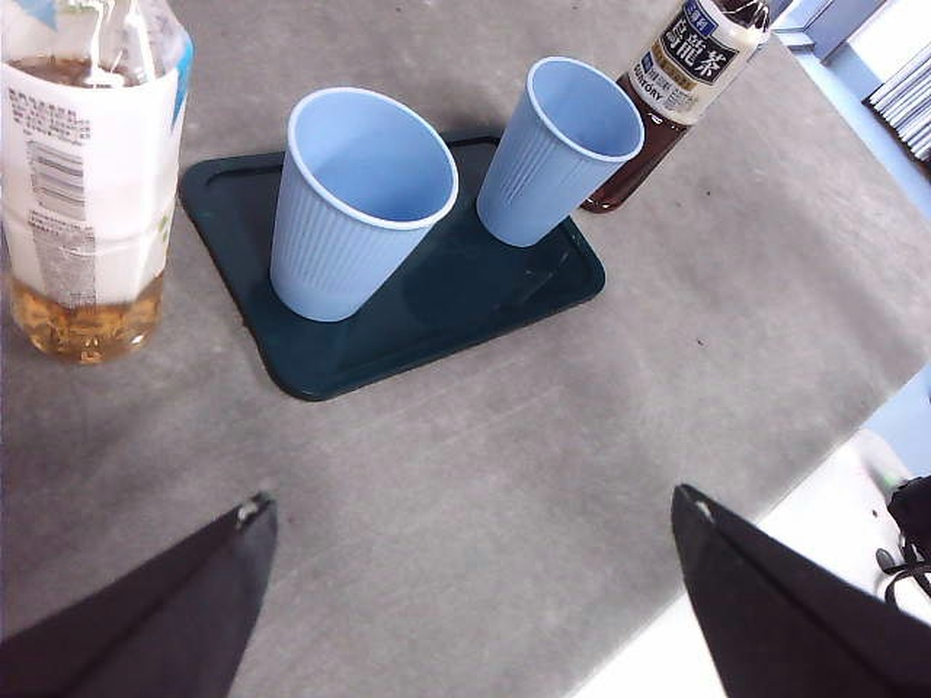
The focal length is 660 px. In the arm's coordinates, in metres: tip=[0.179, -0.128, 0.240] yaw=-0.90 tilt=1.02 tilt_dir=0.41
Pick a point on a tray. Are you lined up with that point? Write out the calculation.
Tray: at (467, 290)
Where the gripper would land if it went straight down: (287, 687)
Error right in the picture ~ 0.080 m
Error up in the picture ~ 0.241 m
Picture right, in the arm's axes = (cos(yaw), sin(yaw)) = (cos(-0.90), sin(-0.90)) = (0.622, -0.783)
Picture up, in the arm's axes = (-sin(yaw), cos(yaw)) = (0.783, 0.622)
Move = error right * picture right + error up * picture up = 0.080 * (0.622, -0.783) + 0.241 * (0.783, 0.622) = (0.238, 0.087) m
Target = tip + move = (0.179, -0.128) + (0.238, 0.087) = (0.417, -0.041) m
Distance to move = sqrt(0.238**2 + 0.087**2) = 0.253 m
Lined up (within 0.02 m)? 0.253 >= 0.02, so no
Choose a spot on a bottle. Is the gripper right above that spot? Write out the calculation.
Bottle: at (713, 37)
Where the gripper would land if it went straight down: (287, 687)
Error right in the picture ~ 0.173 m
Error up in the picture ~ 0.335 m
Picture right, in the arm's axes = (cos(yaw), sin(yaw)) = (cos(-0.90), sin(-0.90)) = (0.622, -0.783)
Picture up, in the arm's axes = (-sin(yaw), cos(yaw)) = (0.783, 0.622)
Move = error right * picture right + error up * picture up = 0.173 * (0.622, -0.783) + 0.335 * (0.783, 0.622) = (0.370, 0.073) m
Target = tip + move = (0.179, -0.128) + (0.370, 0.073) = (0.549, -0.055) m
Distance to move = sqrt(0.370**2 + 0.073**2) = 0.377 m
Lined up (within 0.02 m)? 0.377 >= 0.02, so no
